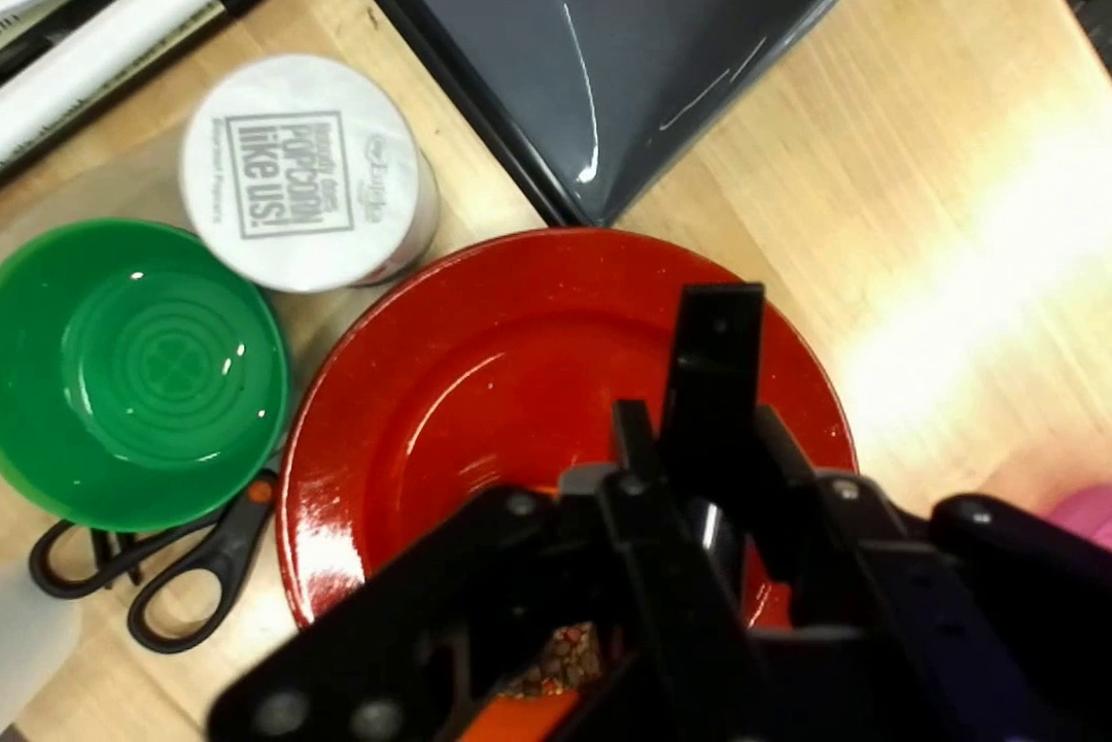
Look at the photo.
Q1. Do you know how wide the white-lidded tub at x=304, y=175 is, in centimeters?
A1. approximately 7.8 cm

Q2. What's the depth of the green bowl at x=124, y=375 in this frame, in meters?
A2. approximately 0.324 m

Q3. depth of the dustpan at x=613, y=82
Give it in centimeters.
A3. approximately 33.3 cm

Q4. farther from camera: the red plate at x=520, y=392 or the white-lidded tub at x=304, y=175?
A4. the red plate

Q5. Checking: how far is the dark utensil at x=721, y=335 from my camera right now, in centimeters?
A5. approximately 15.6 cm

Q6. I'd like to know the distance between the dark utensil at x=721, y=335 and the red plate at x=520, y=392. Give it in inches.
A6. approximately 7.8 in

